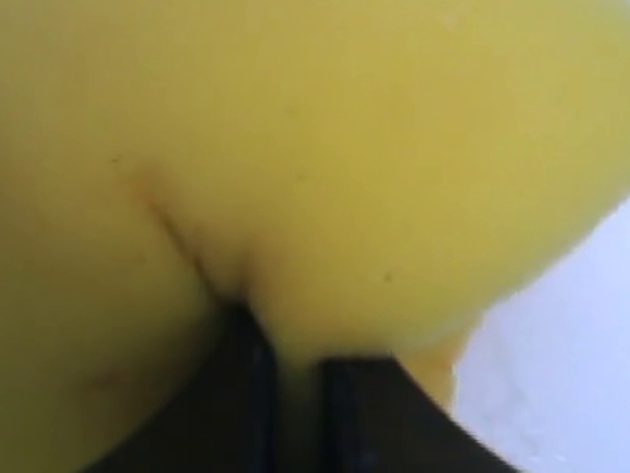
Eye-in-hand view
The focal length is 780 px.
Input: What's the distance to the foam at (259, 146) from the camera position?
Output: 127 millimetres.
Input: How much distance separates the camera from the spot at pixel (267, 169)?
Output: 127 millimetres.
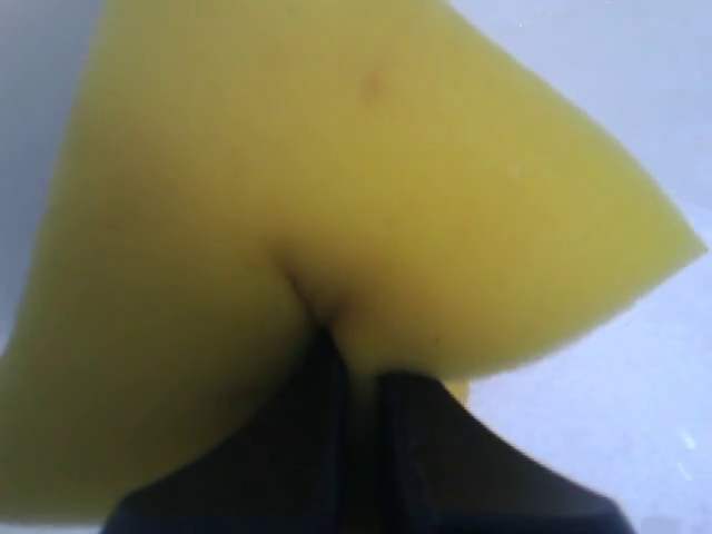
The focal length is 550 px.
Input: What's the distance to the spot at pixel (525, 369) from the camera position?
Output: 143 millimetres.
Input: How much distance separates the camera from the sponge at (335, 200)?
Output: 130 millimetres.
